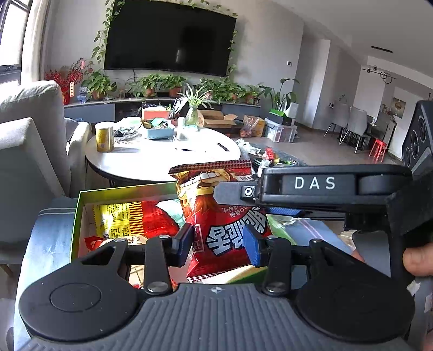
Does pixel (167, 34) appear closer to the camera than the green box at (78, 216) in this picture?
no

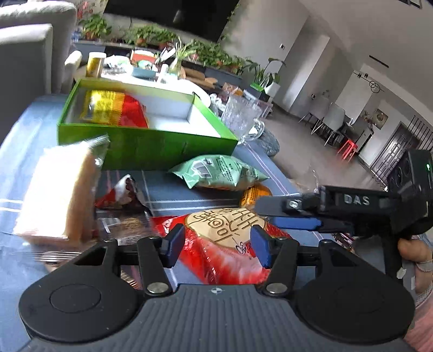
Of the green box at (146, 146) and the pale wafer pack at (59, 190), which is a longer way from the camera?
green box

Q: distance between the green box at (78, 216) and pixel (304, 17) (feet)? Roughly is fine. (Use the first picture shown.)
13

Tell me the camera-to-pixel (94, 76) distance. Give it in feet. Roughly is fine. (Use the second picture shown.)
2

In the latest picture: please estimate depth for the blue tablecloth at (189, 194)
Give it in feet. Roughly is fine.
1

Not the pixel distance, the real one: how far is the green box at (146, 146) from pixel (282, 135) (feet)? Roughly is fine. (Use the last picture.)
9

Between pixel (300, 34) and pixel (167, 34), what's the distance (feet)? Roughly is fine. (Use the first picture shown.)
8

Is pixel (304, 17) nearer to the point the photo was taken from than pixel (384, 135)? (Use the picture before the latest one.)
yes

